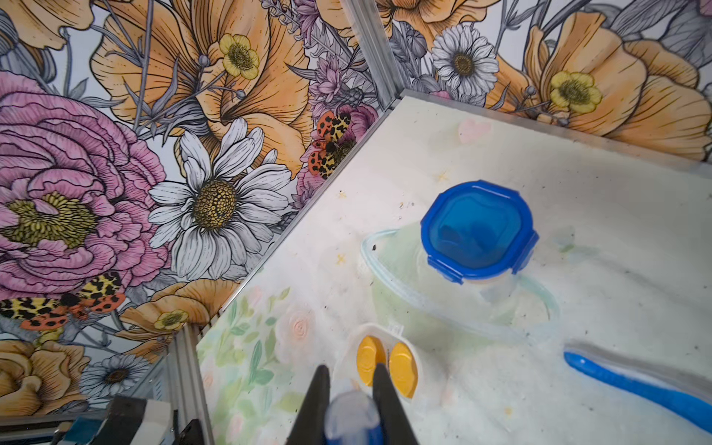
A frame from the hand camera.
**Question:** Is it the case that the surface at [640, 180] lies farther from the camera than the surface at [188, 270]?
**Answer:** No

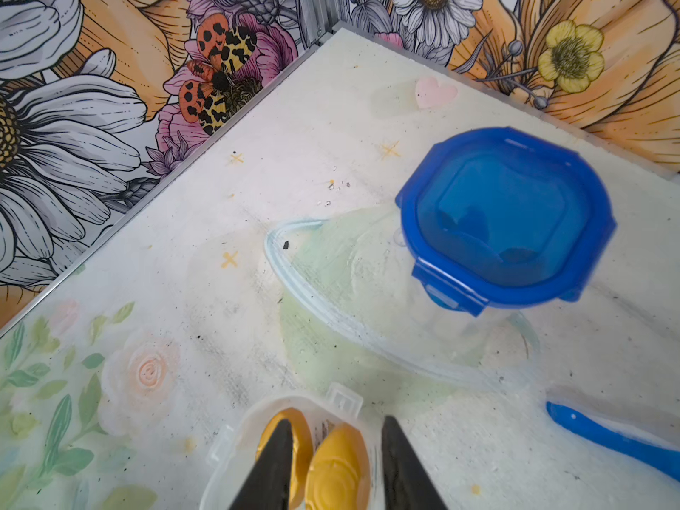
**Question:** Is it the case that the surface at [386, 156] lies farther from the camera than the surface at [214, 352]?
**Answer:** Yes

